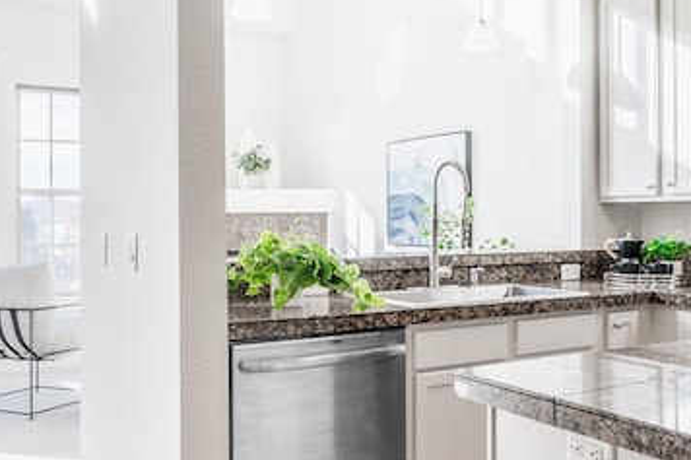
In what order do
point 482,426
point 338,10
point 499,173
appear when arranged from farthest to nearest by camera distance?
point 338,10 → point 499,173 → point 482,426

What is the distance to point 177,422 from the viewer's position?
7.36 feet

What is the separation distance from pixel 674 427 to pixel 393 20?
555 cm

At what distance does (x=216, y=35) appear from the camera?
2.25 meters

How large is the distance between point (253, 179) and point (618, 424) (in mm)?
6814

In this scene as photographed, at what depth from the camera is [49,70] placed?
274 inches

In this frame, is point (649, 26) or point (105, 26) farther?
point (649, 26)

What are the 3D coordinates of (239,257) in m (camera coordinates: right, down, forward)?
(-0.35, 0.09, 2.85)

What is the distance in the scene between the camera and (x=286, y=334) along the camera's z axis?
2.43 meters

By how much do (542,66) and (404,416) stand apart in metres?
2.66

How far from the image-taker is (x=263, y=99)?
851 centimetres

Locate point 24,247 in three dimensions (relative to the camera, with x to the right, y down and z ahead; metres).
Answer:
(-2.56, 0.14, 6.92)

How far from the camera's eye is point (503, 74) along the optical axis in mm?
4944

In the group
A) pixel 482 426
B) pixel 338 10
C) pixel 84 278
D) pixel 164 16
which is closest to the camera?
pixel 164 16

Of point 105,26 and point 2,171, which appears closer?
point 105,26

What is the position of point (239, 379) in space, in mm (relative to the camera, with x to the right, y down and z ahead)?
(-293, 422, 2356)

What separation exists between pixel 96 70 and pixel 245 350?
132 centimetres

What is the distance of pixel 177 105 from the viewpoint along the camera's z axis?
2.21 metres

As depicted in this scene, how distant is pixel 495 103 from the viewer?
5.02 m

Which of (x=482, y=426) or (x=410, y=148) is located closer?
(x=482, y=426)

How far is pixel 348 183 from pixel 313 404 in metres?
4.86

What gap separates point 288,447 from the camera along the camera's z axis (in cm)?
244

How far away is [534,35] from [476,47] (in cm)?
35
